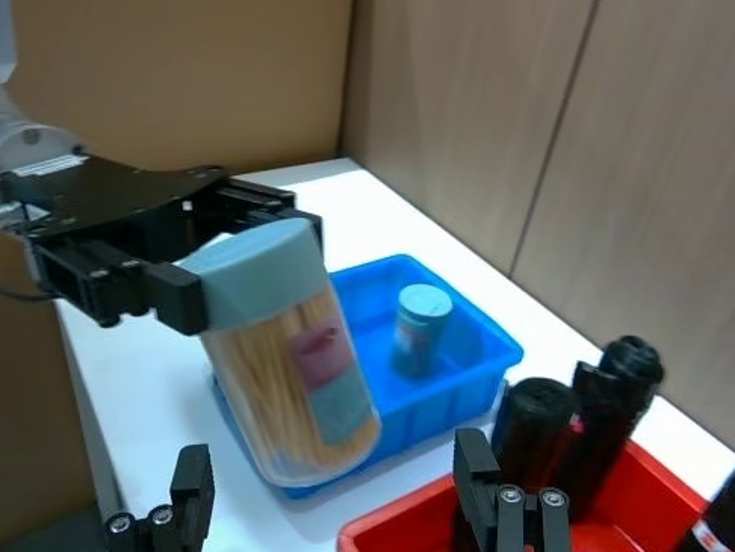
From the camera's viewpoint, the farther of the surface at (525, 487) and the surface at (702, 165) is the surface at (702, 165).
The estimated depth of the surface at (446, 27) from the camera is 73 centimeters.
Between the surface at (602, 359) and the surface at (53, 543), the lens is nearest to the surface at (602, 359).
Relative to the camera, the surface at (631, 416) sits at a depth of 41 centimeters.
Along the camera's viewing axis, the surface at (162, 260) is 22 centimeters out.
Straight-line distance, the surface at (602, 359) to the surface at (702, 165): 23 centimeters.
